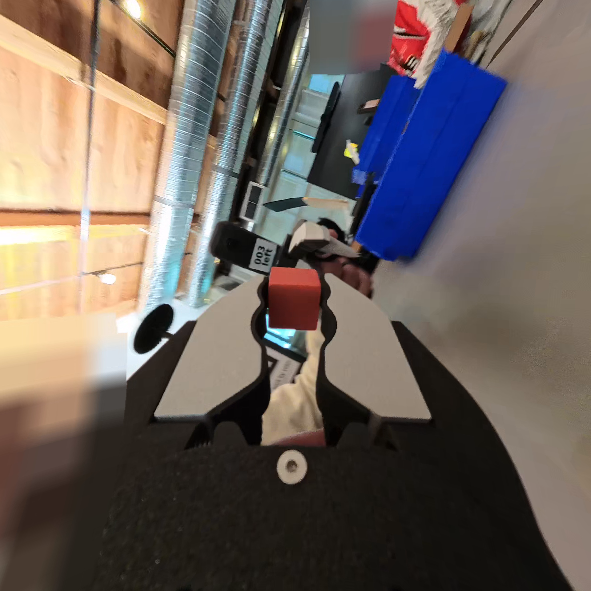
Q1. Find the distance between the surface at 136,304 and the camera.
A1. Looks like 3.64 m.

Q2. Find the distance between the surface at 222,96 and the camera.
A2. Looks like 3.60 m.

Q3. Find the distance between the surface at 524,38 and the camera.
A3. Looks like 0.36 m.

